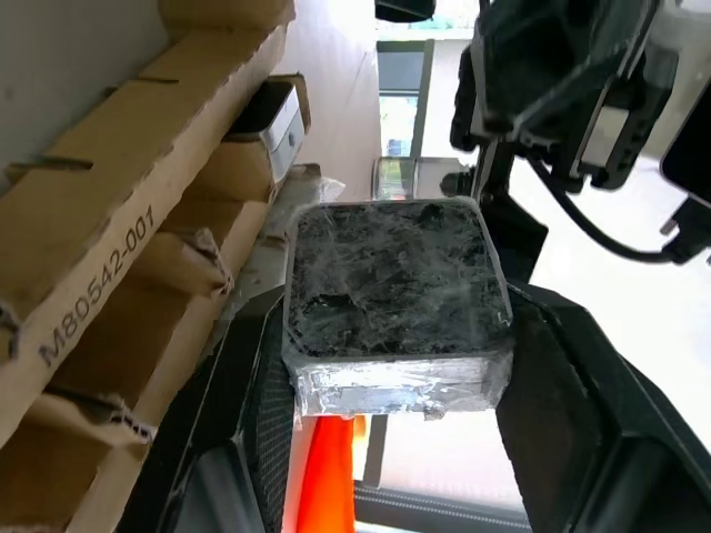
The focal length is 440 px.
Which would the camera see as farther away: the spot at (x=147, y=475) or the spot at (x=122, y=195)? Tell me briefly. Looks like the spot at (x=122, y=195).
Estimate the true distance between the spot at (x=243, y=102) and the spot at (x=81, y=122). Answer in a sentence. It's about 55 mm.
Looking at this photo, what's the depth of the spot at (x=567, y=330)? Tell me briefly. Estimated at 69 mm.
